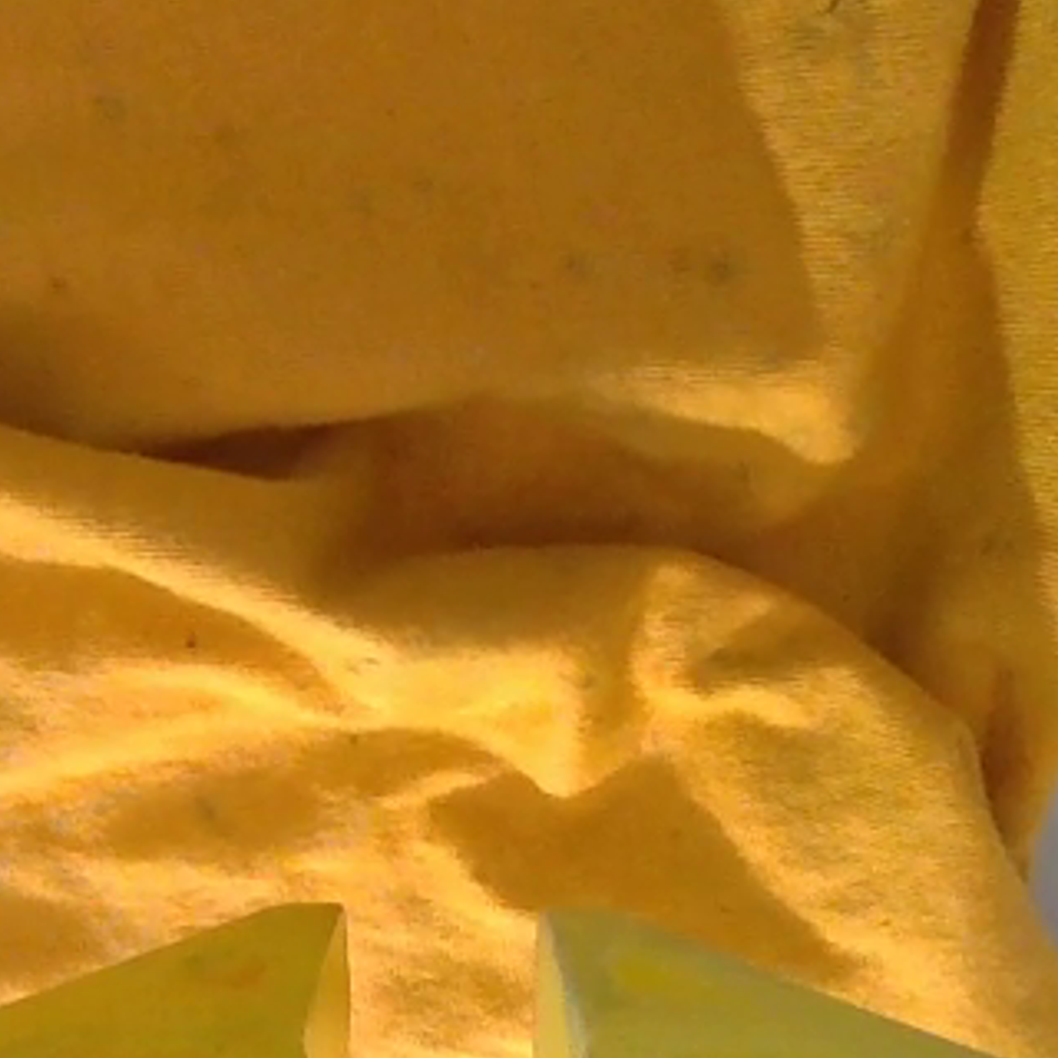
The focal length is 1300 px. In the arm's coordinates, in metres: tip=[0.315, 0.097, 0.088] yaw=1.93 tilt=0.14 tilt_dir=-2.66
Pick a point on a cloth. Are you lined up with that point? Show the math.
Cloth: at (186, 319)
Going straight down, the gripper lands at: (452, 649)
Gap right in the picture ≈ -0.030 m
Gap up in the picture ≈ 0.035 m
Picture right, in the arm's axes = (cos(yaw), sin(yaw)) = (cos(1.93), sin(1.93)) = (-0.352, 0.936)
Picture up, in the arm's axes = (-sin(yaw), cos(yaw)) = (-0.936, -0.352)
Move = gap right × picture right + gap up × picture up = -0.030 × (-0.352, 0.936) + 0.035 × (-0.936, -0.352) = (-0.022, -0.040) m
Goal = tip + move = (0.315, 0.097) + (-0.022, -0.040) = (0.293, 0.057) m
Length of the move = √((-0.022)² + (-0.040)²) = 0.046 m
Lined up (within 0.02 m)? 0.046 ≥ 0.02, so no
